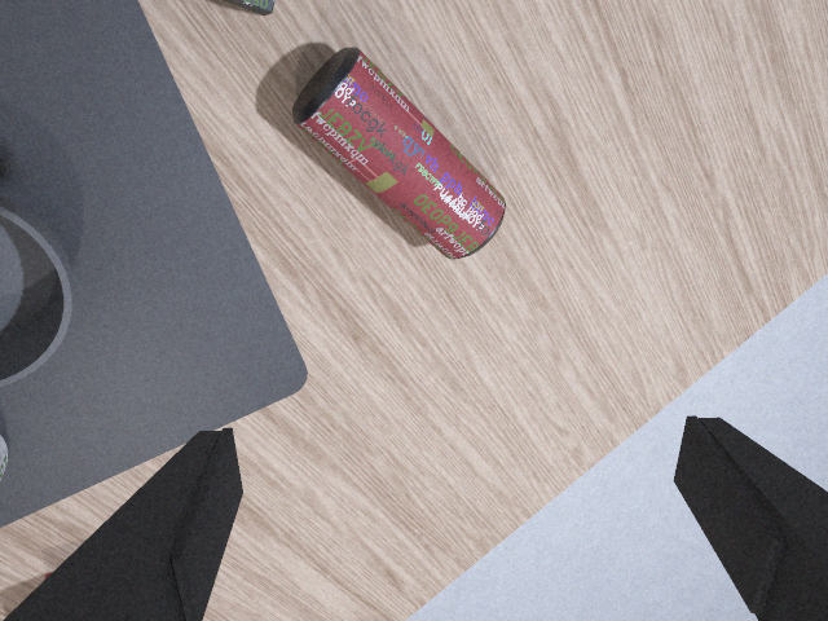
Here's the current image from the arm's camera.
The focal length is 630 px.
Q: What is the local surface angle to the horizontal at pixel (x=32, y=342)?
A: Around 76 deg.
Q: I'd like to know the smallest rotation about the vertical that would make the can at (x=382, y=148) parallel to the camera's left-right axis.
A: Around 44 deg.
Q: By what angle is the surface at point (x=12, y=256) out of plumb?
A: Around 90 deg.
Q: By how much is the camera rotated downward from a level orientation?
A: Around 60 deg.
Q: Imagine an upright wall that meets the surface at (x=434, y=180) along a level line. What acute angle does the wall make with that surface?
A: Around 88 deg.
